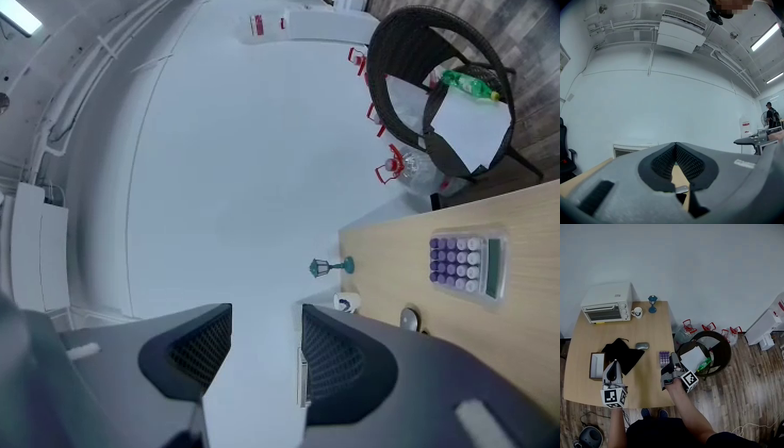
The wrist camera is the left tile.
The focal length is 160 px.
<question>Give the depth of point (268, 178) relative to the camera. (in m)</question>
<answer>0.834m</answer>
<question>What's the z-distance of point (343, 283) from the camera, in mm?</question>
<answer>750mm</answer>
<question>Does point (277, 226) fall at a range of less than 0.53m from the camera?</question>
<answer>no</answer>
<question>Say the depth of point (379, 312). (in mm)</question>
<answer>417mm</answer>
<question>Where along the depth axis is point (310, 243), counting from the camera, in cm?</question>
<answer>79.6cm</answer>
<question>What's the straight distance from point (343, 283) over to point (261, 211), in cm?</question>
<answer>55.2cm</answer>
